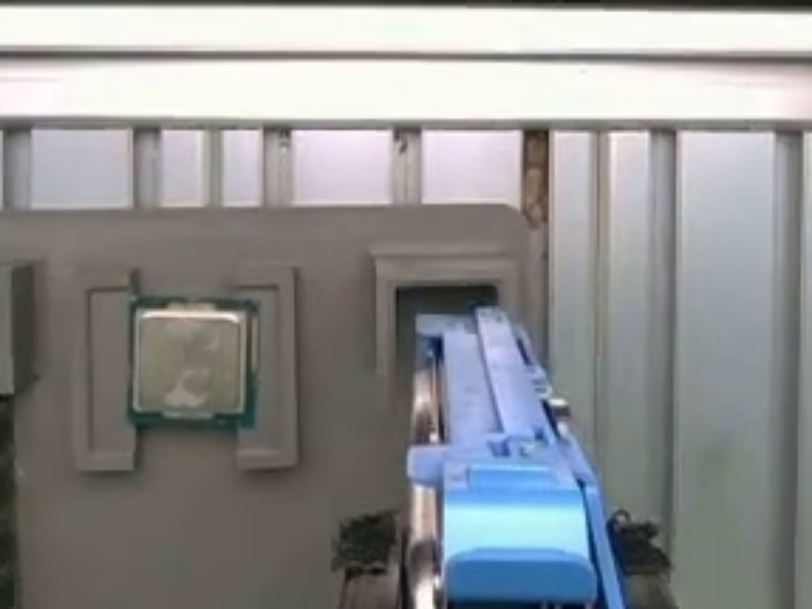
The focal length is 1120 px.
the small chip at column 190, row 344 → the grey parts tray at column 123, row 414 length	3 centimeters
width across the small chip at column 190, row 344	3 centimeters
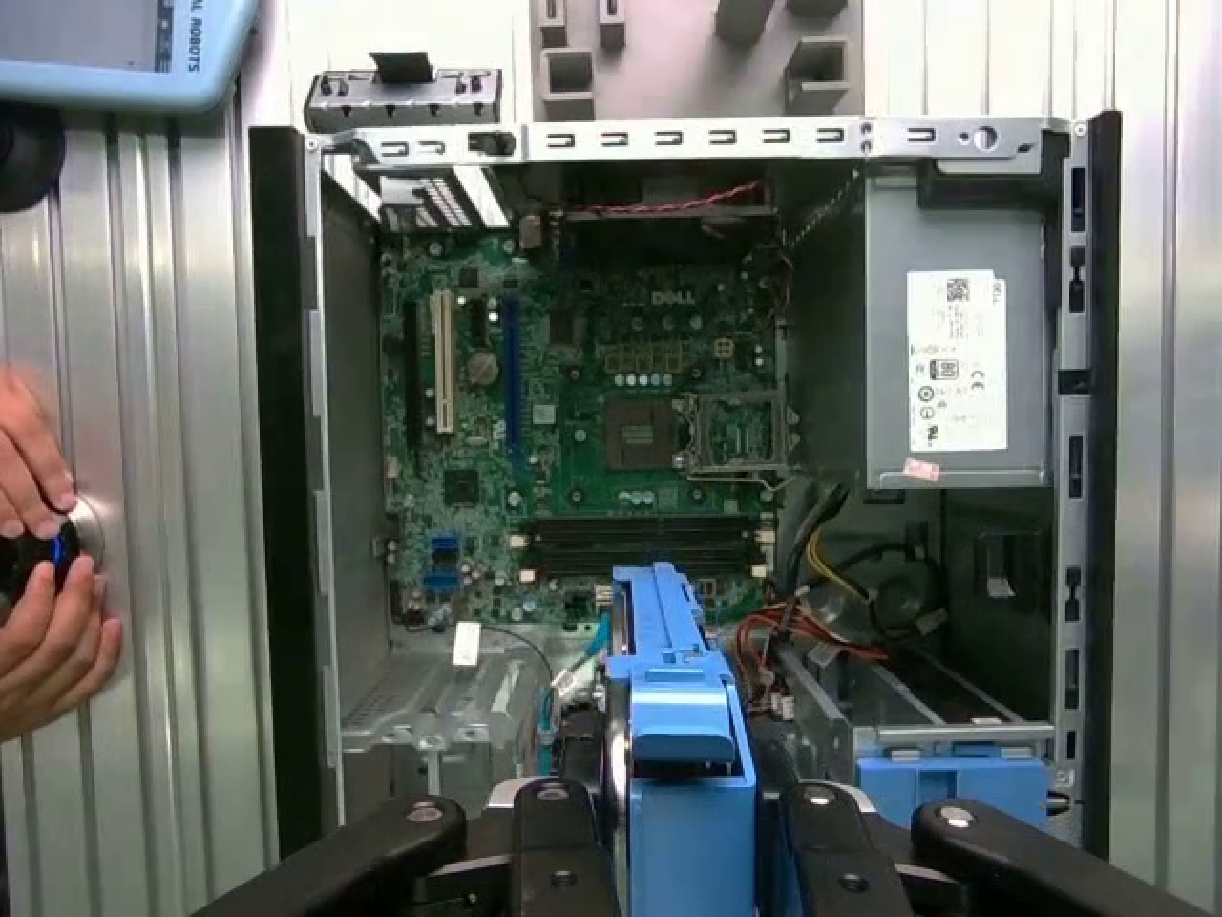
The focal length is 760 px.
width across the motherboard at column 587, row 421	25 centimeters
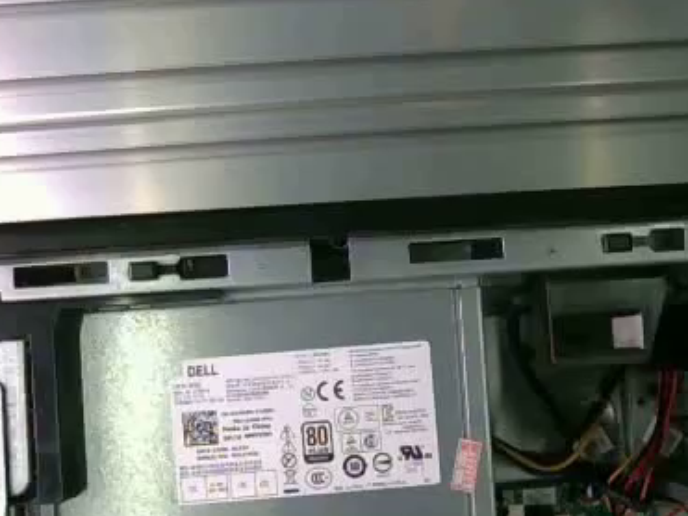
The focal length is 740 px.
width across the white sticker at column 308, row 422	4 centimeters
